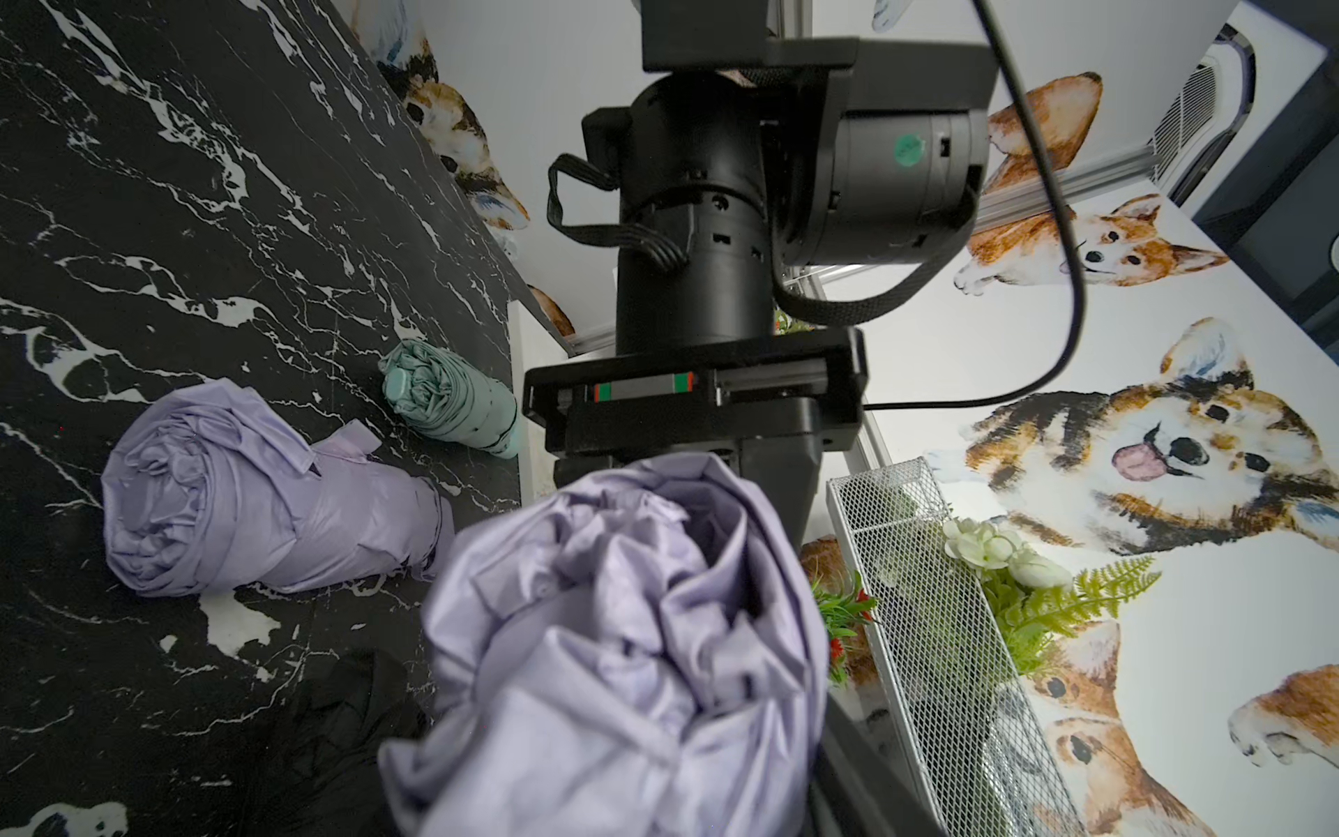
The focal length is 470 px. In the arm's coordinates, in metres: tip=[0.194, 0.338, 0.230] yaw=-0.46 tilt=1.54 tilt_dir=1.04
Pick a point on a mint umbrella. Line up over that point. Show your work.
Mint umbrella: pixel (452, 398)
Spot straight below the gripper: left of the image
Gap right in the image ~ 0.013 m
Gap up in the image ~ 0.237 m
Image right, in the arm's axes = (cos(yaw), sin(yaw)) = (cos(-0.46), sin(-0.46)) = (0.896, -0.444)
Image up, in the arm's axes = (-sin(yaw), cos(yaw)) = (0.444, 0.896)
Move = gap right * image right + gap up * image up = 0.013 * (0.896, -0.444) + 0.237 * (0.444, 0.896) = (0.117, 0.207) m
New position = tip + move = (0.194, 0.338) + (0.117, 0.207) = (0.311, 0.545) m
Length of the move = sqrt(0.117**2 + 0.207**2) = 0.238 m
Lined up before moving (within 0.02 m)? 0.238 >= 0.02, so no
